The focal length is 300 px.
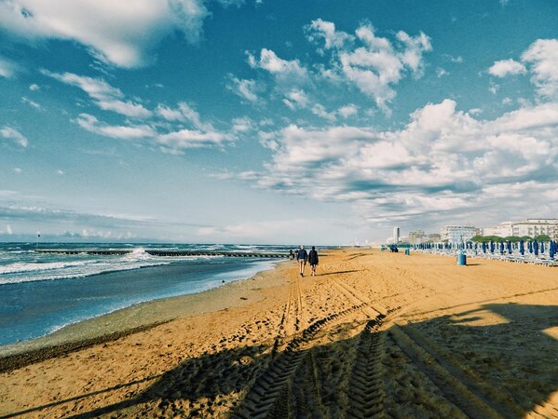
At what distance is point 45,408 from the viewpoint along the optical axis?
196 inches

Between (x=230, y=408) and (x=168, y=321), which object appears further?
(x=168, y=321)

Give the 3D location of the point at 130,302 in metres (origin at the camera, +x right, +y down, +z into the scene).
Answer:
(-6.92, 4.37, 14.00)

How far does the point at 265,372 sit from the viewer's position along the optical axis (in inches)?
220

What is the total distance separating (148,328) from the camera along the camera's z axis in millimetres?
9448

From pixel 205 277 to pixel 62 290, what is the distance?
9450 millimetres

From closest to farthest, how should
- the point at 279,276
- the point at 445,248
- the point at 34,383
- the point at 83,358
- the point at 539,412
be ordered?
1. the point at 539,412
2. the point at 34,383
3. the point at 83,358
4. the point at 279,276
5. the point at 445,248

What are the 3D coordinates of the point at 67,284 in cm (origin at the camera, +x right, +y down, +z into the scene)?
(-1374, 493, 1952)

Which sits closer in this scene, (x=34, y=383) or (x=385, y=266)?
(x=34, y=383)

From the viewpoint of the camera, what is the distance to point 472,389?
4.53 m

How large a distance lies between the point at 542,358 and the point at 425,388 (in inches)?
106

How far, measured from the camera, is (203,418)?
433 cm

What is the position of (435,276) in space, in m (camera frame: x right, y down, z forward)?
(9.63, 4.14, 18.19)

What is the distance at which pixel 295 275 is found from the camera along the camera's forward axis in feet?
75.8

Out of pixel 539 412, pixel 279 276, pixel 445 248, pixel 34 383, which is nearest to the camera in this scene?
pixel 539 412

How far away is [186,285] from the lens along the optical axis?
1926cm

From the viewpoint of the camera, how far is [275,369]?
574cm

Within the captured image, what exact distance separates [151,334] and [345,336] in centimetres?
554

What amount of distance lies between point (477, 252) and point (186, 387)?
145 ft

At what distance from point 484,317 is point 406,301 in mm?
2945

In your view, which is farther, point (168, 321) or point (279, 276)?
point (279, 276)

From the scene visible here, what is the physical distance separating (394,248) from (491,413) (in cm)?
6206

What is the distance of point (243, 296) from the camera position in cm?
1460
